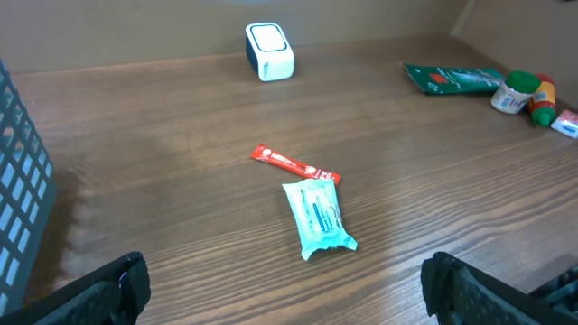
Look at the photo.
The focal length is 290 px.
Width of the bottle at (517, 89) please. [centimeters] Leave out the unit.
6.6
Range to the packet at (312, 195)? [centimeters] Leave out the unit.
43.0
